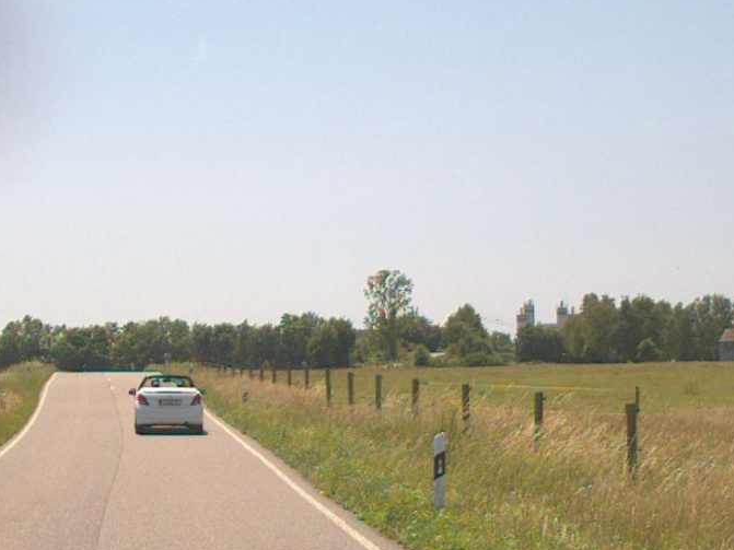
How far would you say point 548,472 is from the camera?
836 inches

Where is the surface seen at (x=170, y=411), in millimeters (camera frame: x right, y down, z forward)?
(-4735, 3147, 42209)

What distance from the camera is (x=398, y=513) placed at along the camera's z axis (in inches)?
723

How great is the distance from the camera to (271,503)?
22.6 metres

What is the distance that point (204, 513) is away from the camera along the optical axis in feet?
67.8

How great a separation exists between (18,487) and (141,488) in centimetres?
253

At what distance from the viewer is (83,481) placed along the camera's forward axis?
2715 cm

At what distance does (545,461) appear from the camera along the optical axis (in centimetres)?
2221

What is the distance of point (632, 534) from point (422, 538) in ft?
6.38

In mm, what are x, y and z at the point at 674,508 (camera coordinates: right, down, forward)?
(2695, 1962, 15602)

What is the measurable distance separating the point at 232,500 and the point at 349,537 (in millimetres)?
5320

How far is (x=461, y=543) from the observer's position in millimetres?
14934

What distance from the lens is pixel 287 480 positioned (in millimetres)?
27295

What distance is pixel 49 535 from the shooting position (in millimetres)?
18430

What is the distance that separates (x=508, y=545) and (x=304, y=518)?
614 cm

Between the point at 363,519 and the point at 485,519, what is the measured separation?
3099 millimetres

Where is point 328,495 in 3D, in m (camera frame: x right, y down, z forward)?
(-0.53, 2.90, 24.13)
